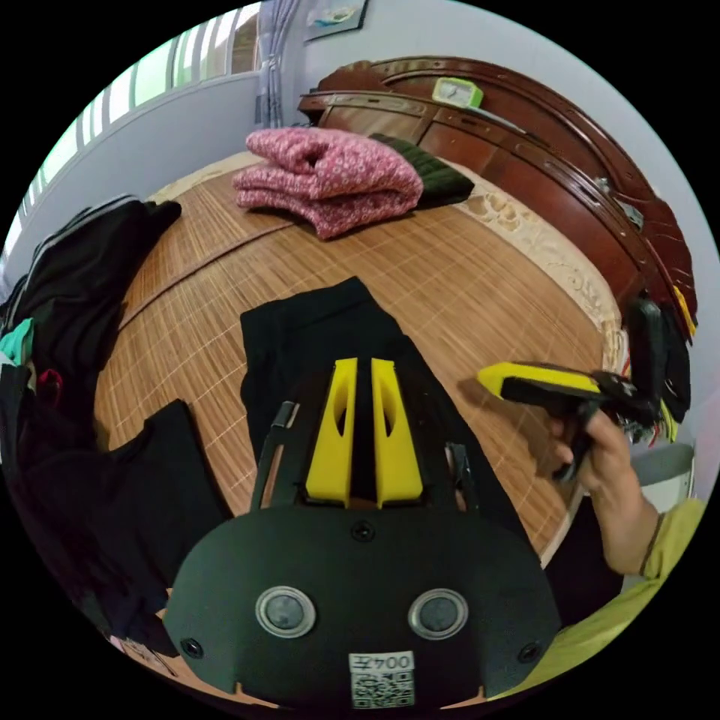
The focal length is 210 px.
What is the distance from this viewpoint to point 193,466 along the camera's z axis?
0.653 ft

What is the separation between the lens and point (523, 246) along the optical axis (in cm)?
52.2

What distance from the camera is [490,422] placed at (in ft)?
0.92

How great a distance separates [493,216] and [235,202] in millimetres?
857

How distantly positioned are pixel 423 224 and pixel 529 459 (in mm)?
597

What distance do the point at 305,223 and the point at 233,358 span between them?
1.177 feet

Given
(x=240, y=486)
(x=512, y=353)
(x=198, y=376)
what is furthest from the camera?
(x=512, y=353)

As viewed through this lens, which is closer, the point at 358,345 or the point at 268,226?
the point at 358,345

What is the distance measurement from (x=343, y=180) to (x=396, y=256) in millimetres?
188

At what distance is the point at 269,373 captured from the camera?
26.2 cm

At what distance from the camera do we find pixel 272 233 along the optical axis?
0.40 meters

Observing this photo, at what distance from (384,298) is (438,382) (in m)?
0.17

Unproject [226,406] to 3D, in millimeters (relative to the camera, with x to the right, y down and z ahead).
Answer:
(-185, 55, 251)

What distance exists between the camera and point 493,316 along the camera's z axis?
37.4 cm

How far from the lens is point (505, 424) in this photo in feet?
0.93

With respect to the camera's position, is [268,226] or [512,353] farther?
[268,226]

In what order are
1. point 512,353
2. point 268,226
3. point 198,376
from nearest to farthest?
point 198,376
point 512,353
point 268,226

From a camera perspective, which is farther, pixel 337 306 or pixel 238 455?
pixel 337 306

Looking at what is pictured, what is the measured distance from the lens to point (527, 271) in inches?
18.72

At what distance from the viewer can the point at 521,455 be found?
0.858ft

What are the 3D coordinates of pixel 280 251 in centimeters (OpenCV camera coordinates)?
(-16.3, -23.2, 37.4)

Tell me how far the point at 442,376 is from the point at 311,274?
0.29 m

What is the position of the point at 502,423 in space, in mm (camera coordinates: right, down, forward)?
(222, 89, 282)
